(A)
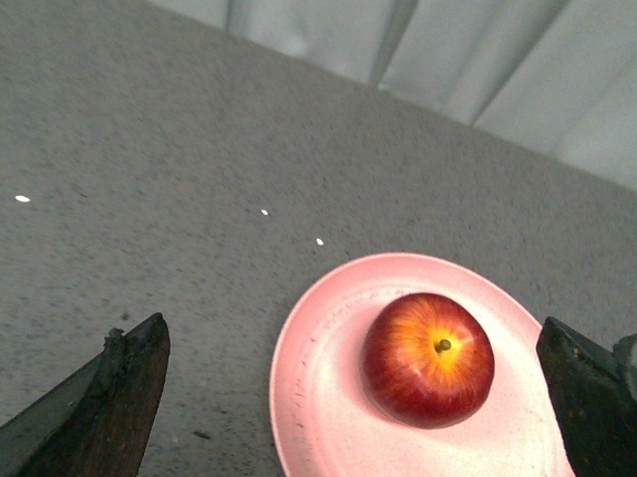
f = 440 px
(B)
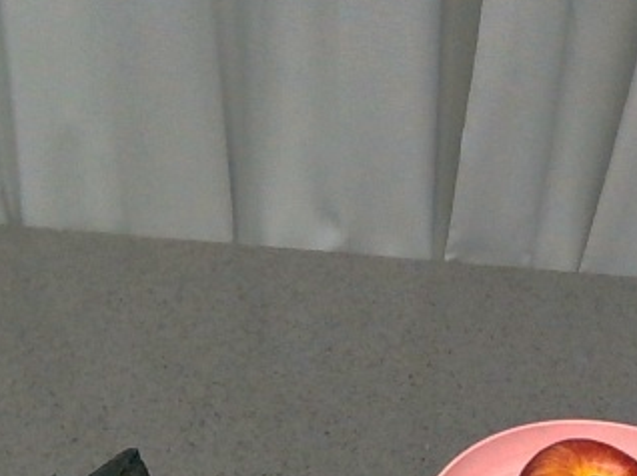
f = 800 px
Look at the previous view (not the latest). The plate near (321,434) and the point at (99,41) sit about four hundred fifty-eight millimetres from each other.
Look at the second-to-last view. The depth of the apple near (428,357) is two hundred forty-six millimetres.
